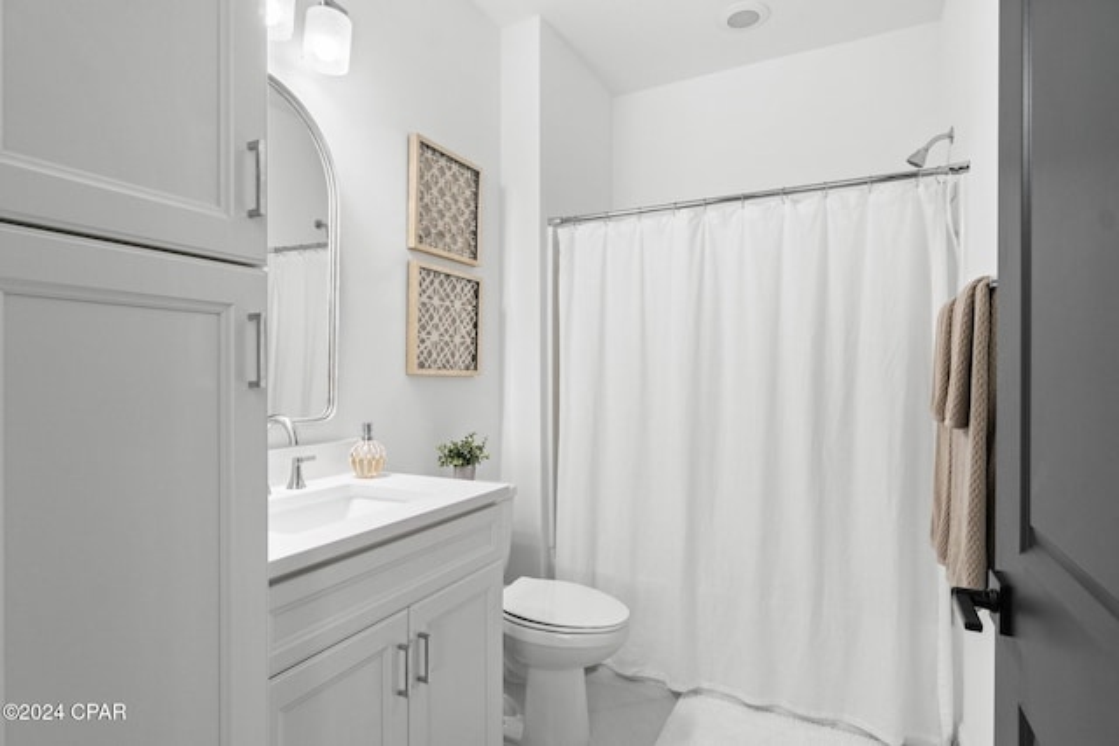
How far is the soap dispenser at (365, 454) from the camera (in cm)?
166.8
